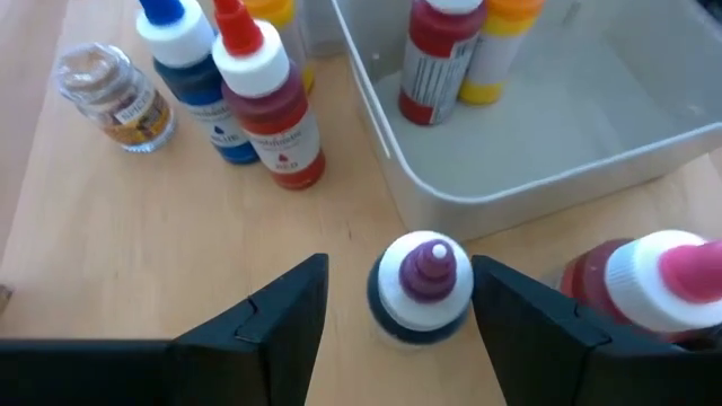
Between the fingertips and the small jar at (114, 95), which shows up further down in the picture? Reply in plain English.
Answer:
In the picture, the fingertips appear further down.
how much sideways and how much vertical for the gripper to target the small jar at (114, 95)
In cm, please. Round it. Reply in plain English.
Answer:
About 15 cm to the left and 5 cm up.
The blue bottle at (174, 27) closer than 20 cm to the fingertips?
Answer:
yes
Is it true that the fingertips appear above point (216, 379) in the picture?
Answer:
Yes.
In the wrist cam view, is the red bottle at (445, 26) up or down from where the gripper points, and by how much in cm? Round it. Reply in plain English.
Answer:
That's 8 cm up, gripper frame.
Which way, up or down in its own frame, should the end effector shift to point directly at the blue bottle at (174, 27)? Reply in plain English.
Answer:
In the gripper's frame, the vertical direction toward the blue bottle at (174, 27) is up.
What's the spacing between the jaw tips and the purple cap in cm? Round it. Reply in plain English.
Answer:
2 cm.
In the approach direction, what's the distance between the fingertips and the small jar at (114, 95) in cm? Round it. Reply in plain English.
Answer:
Roughly 11 cm.
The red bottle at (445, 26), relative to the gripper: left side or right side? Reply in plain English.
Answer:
Hmm, right.
